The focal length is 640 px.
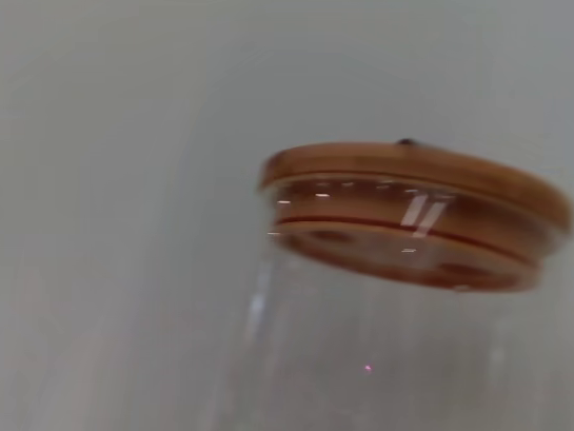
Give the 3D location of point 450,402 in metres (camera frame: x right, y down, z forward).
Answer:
(0.099, 0.113, 0.390)

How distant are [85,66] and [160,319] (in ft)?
0.822

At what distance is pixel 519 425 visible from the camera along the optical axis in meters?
0.378

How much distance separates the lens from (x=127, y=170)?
21.06 inches

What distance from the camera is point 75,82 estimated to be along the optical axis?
1.921ft

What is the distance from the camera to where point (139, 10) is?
57.1 centimetres

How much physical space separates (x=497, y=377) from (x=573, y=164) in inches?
5.58

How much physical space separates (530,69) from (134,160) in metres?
0.313

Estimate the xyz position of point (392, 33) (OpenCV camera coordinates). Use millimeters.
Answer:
(76, -132, 467)

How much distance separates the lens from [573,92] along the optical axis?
0.412 m

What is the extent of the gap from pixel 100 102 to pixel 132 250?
0.143 metres

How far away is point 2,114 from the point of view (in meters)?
0.616

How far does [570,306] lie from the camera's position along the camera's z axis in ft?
1.291

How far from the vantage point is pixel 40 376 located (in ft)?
1.711

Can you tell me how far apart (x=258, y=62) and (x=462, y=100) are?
0.535 feet

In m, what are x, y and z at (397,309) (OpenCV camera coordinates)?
(0.071, 0.060, 0.408)

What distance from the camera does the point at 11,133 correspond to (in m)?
0.605

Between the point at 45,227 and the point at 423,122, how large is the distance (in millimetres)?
334
